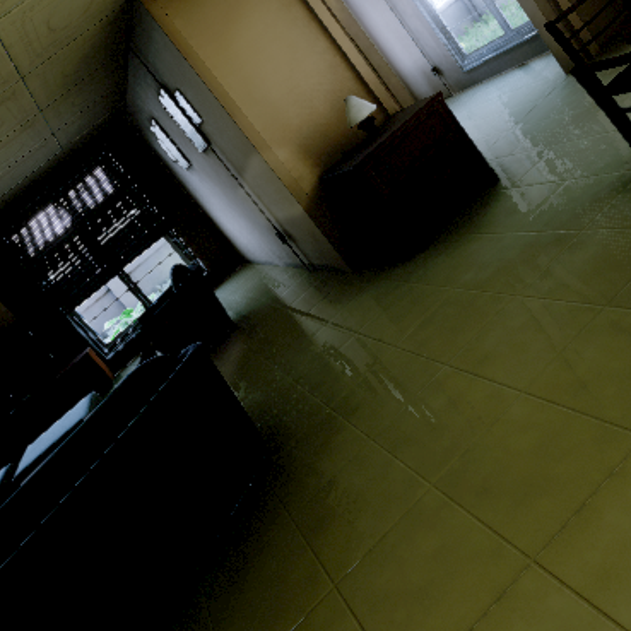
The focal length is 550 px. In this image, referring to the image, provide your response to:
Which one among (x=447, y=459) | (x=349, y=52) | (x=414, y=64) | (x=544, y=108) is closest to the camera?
(x=447, y=459)

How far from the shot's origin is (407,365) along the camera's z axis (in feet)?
9.70

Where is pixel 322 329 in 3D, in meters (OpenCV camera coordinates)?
(0.02, 0.08, 4.11)

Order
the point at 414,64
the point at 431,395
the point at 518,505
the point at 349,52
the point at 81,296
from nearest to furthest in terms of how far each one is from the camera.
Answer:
the point at 518,505 → the point at 431,395 → the point at 349,52 → the point at 81,296 → the point at 414,64

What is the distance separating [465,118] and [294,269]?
2714mm

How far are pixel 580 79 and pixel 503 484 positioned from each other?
1349mm

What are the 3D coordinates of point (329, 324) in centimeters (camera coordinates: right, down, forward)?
(7, 4, 410)

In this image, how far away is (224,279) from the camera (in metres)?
8.23

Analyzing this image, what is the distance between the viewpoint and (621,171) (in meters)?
3.16

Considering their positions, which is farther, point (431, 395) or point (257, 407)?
point (257, 407)

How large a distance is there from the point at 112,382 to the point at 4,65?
501 centimetres

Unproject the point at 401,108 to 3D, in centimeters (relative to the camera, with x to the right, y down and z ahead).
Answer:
(70, -177, 459)

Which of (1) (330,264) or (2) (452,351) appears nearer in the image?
(2) (452,351)

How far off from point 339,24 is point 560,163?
203 centimetres

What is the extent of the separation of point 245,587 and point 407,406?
1.05 metres

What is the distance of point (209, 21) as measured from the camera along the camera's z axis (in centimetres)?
394

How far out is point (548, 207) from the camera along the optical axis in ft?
11.0

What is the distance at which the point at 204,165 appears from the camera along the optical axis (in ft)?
19.3

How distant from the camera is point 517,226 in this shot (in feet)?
11.2

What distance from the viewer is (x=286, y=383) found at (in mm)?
3735

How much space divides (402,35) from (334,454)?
7219mm

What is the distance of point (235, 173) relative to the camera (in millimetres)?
5174

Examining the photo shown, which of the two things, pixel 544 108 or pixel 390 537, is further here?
pixel 544 108
